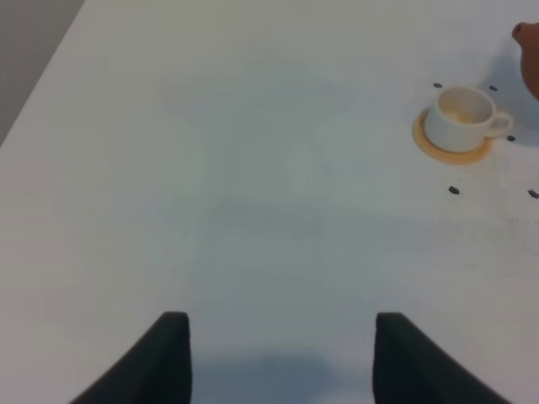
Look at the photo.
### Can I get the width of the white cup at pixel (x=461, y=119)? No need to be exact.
2 inches

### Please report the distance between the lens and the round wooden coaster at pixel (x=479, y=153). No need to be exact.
18 inches

